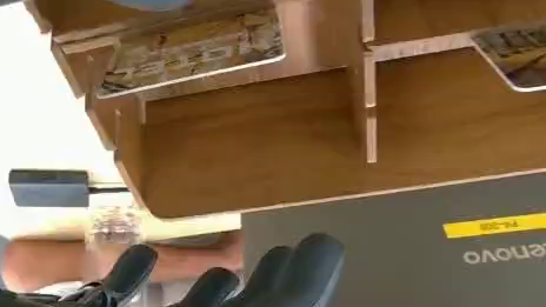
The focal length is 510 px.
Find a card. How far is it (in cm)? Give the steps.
Position in the image: (184, 53)
Endpoints: (108, 70), (280, 33)
Size in pixels = √((280 − 108)² + (70 − 33)²) = 176 px
Actual size ≈ 5.3 cm
Distance from the camera = focal length × actual size ÷ size in pixels = 510 × 5.3 ÷ 176 = 15.4 cm
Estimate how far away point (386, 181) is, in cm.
20.5
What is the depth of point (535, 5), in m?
0.17
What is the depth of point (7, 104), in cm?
37.2
